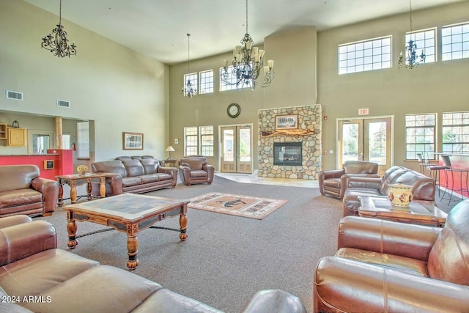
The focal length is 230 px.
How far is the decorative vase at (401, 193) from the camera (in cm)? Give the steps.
Endpoints: (387, 195), (412, 195)
True size ≈ 23.6 cm
Size in the image = 412 − 387 = 25 px
Distance = focal length × true size / size in the image = 230 × 23.6 / 25 = 217.1 cm
